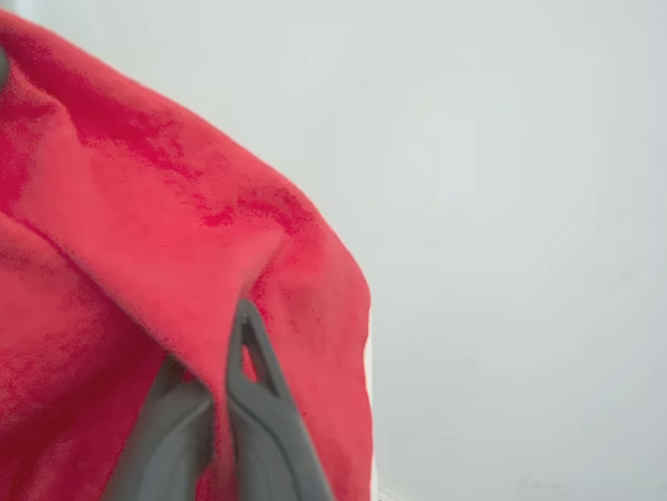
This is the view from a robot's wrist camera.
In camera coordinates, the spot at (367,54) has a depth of 67 centimetres.
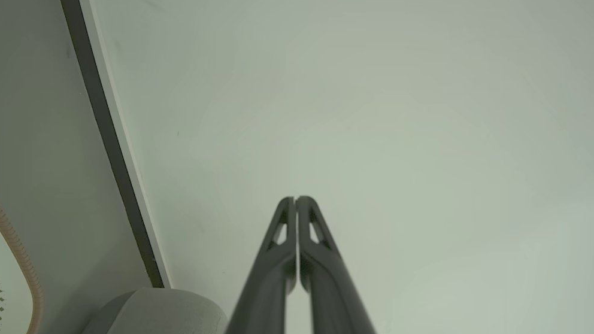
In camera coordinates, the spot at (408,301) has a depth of 97 centimetres.
